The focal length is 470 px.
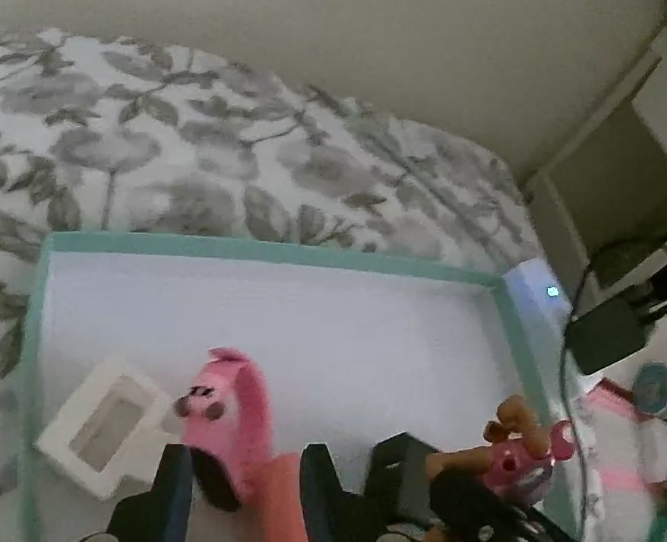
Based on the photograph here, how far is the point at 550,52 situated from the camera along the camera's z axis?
46.2 centimetres

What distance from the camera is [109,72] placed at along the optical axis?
0.32 meters

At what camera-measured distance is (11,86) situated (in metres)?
0.27

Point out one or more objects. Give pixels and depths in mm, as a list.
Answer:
- tray (522,342): 310 mm
- pink watch (233,418): 173 mm
- coral toy (286,540): 153 mm

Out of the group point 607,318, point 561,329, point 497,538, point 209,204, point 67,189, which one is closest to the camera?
point 497,538

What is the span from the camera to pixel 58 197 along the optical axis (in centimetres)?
22.8

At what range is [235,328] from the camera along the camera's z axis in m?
0.23

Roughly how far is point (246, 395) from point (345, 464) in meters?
0.07

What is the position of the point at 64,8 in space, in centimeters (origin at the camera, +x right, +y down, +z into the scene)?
(-23.6, -26.5, 34.3)

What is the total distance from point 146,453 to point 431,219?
29.2 centimetres

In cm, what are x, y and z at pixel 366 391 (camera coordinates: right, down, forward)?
(1.9, 6.6, 25.2)

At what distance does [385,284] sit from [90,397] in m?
0.19

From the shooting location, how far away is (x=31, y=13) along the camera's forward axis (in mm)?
332

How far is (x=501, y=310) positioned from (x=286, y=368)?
0.17 metres

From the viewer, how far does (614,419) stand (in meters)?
0.40

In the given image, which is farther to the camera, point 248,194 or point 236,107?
point 236,107

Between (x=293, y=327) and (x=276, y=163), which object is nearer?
(x=293, y=327)

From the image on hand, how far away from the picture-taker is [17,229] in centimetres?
20.9
